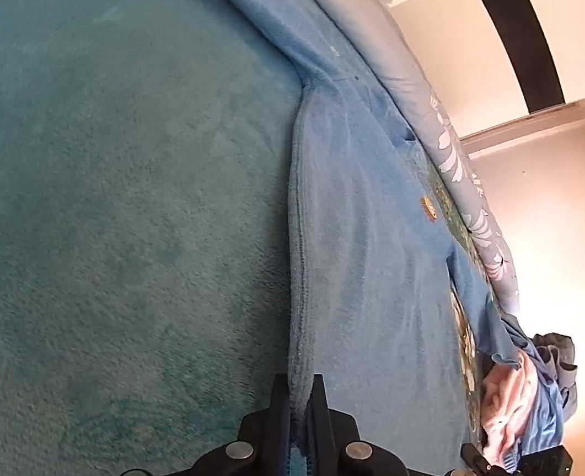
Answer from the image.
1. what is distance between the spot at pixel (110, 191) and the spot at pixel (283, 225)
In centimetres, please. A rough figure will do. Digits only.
10
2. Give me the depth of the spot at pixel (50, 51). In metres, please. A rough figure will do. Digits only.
0.10
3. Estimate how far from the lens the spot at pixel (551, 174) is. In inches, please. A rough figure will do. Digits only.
99
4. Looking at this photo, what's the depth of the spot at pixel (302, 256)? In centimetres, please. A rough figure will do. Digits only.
17
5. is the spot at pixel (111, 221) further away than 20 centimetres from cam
Nope.
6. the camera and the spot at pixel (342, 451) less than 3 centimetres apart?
Nope.
